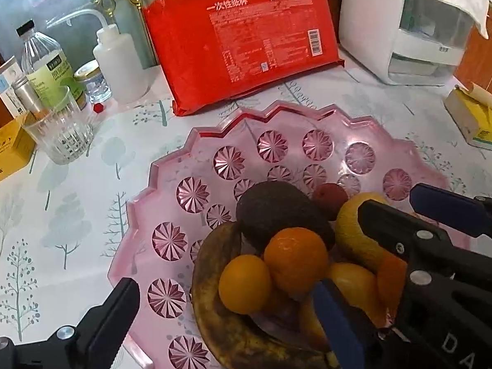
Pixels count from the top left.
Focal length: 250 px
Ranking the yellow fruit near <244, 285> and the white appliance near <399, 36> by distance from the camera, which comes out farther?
the white appliance

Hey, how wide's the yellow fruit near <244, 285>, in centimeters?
about 3.1cm

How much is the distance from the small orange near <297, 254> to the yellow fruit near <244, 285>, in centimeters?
about 3.5cm

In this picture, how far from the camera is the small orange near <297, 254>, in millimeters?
about 140mm

